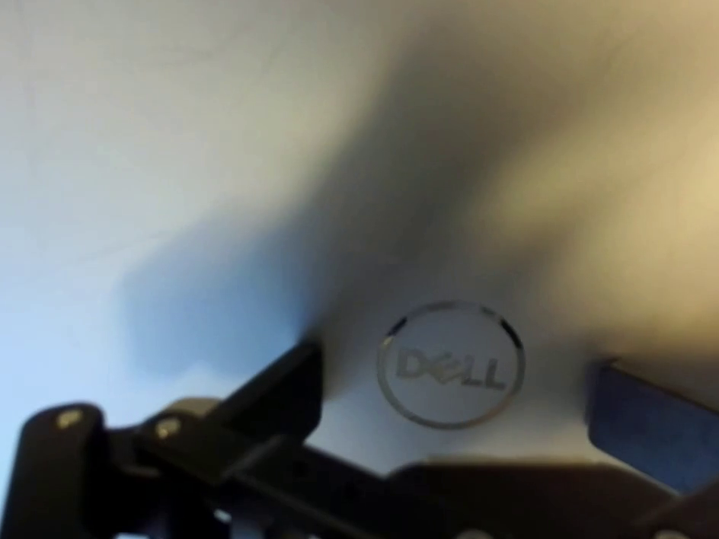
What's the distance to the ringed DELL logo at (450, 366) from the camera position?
Its depth is about 153 millimetres.
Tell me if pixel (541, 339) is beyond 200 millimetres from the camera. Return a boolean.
False
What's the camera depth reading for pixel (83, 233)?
I'd say 142 millimetres.
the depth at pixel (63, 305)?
Estimated at 147 millimetres.
